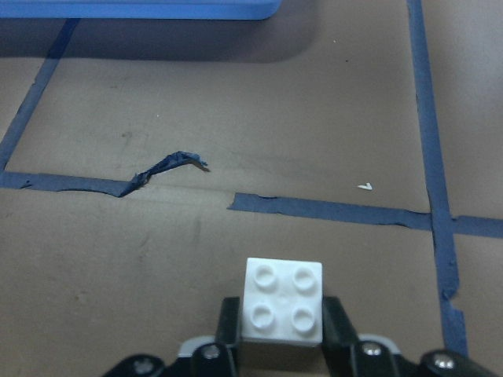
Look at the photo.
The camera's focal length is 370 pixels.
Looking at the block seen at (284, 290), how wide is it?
About 3.0 centimetres.
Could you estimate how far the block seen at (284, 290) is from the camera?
About 14.4 centimetres.
